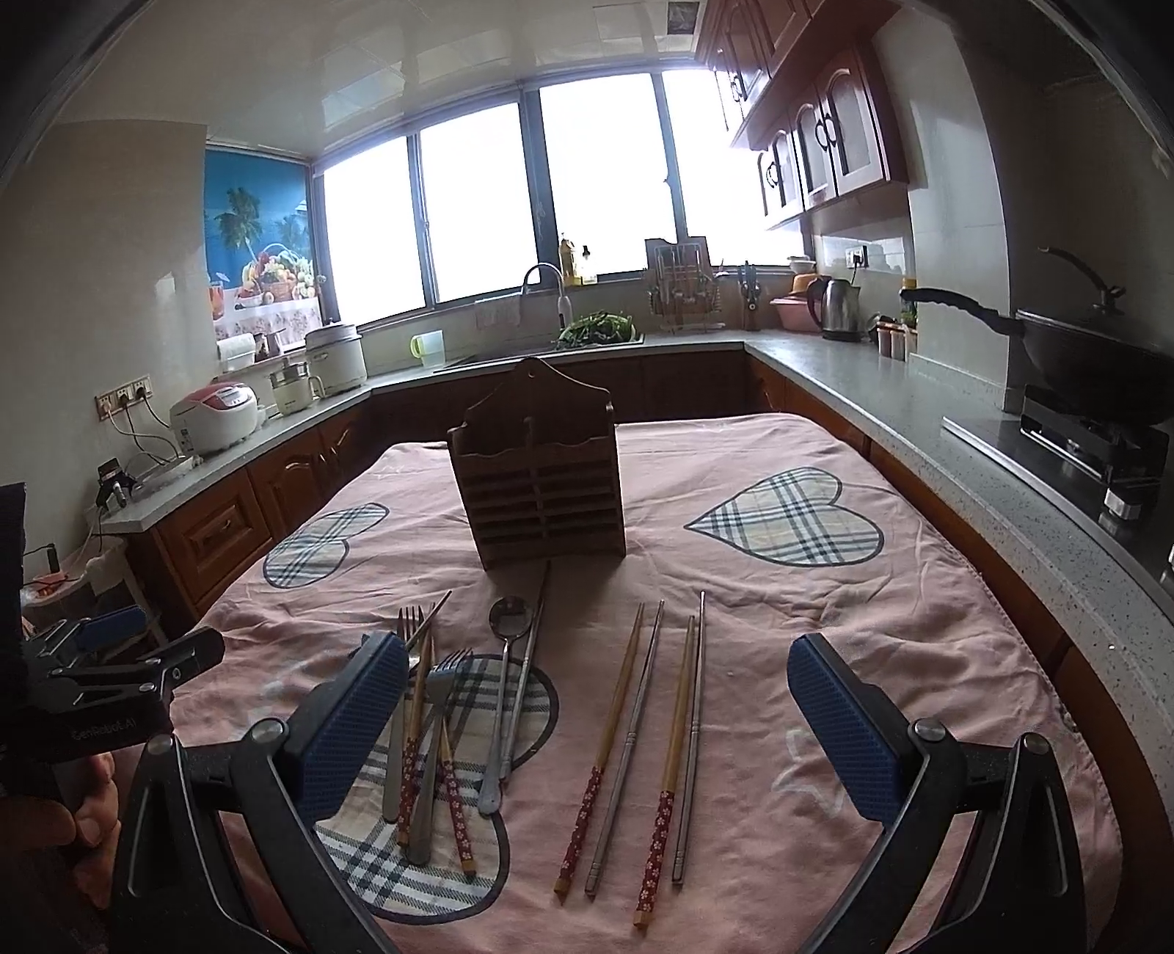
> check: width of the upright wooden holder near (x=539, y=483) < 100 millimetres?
nope
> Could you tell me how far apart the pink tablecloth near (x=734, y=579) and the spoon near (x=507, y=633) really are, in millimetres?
roughly 191 millimetres
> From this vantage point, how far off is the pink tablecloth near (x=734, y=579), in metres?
Roughly 0.366 metres.
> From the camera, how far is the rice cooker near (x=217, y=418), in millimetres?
The camera is 1020 millimetres from the rice cooker near (x=217, y=418).
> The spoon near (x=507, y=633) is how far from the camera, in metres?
Looks like 0.335 metres.
